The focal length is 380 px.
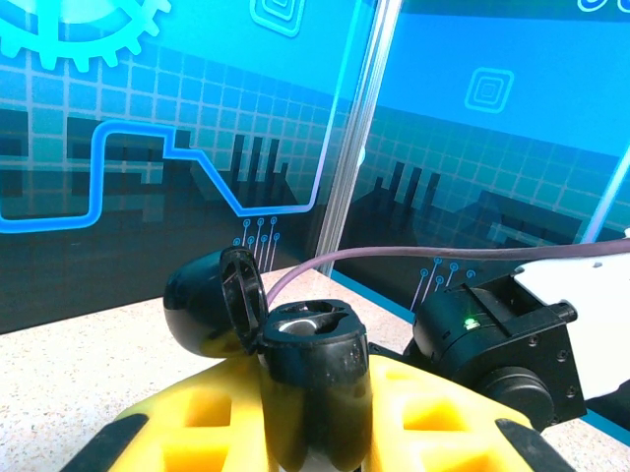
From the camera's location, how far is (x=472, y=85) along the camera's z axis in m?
0.727

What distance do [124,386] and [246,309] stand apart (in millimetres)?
473

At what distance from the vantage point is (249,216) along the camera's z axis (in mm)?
767

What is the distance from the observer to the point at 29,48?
1.395 feet

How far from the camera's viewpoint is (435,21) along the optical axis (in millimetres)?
758

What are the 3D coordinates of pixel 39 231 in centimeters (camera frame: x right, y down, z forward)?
(-36.0, -0.5, 49.7)

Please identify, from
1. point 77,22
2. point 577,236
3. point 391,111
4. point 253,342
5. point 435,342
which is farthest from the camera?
point 391,111

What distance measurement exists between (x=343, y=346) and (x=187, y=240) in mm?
652

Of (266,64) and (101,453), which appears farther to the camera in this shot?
(266,64)

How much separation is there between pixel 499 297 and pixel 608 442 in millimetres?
556

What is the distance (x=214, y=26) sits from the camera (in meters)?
0.573

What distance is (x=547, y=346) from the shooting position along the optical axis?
176mm

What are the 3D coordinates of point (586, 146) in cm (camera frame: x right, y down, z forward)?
(44.6, -14.7, 62.4)

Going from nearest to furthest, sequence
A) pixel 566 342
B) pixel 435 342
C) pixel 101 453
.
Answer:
1. pixel 101 453
2. pixel 566 342
3. pixel 435 342

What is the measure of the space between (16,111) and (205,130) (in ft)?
0.828

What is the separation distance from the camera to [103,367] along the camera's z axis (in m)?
0.488

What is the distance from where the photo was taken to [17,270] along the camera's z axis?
49.3 centimetres

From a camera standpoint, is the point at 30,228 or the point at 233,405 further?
the point at 30,228

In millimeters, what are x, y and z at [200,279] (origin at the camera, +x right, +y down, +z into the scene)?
(-24, 9, 79)

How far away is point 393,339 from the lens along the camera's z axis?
714mm

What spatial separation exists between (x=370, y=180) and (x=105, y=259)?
0.573 meters

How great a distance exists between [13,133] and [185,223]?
27.3cm

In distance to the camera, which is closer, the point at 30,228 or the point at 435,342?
the point at 435,342
